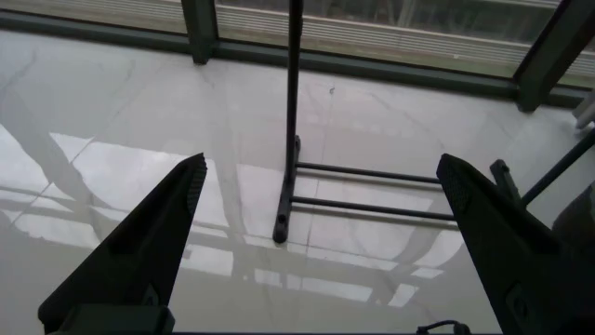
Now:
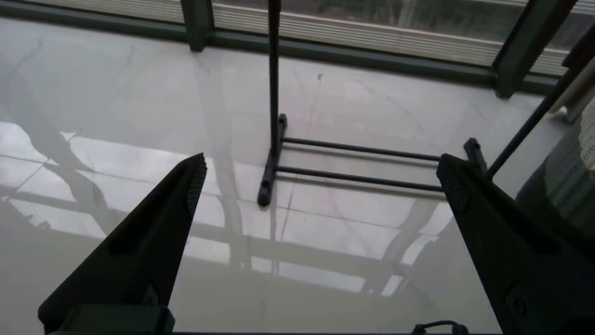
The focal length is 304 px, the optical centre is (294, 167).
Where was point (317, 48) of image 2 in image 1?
[328, 60]
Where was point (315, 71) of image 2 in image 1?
[326, 84]
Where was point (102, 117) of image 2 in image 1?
[102, 141]
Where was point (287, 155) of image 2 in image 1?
[301, 182]
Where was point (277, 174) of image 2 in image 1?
[292, 205]
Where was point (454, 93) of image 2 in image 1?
[473, 107]
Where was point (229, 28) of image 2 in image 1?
[234, 38]
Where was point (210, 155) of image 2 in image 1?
[219, 184]
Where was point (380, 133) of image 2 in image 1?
[399, 154]
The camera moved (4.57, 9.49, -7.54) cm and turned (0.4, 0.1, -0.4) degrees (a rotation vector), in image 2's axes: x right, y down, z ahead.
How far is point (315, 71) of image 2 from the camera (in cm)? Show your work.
Same point in image 1: (326, 84)
Lens distortion: small
Without the rotation = (326, 84) rotated by (-0.4, -0.1, 0.4) degrees = (326, 87)
Shift in y = 87 − 71 = 16 px
Pixels from centre = 87 − 167 = -80 px
Depth = (focal length × move down − pixels from centre × move ahead) ÷ shift = (304 × 9.49 − (-80) × (-7.54)) ÷ 16 = (2884.96 − 603.2) ÷ 16 = 2281.76 ÷ 16 = 142.6 cm
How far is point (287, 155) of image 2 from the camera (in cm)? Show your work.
Same point in image 1: (301, 182)
Lens distortion: small
Without the rotation = (301, 182) rotated by (-0.4, -0.1, 0.4) degrees = (300, 184)
Shift in y = 184 − 155 = 29 px
Pixels from centre = 184 − 167 = 17 px
Depth = (focal length × move down − pixels from centre × move ahead) ÷ shift = (304 × 9.49 − 17 × (-7.54)) ÷ 29 = (2884.96 − (-128.18)) ÷ 29 = 3013.14 ÷ 29 = 103.9 cm
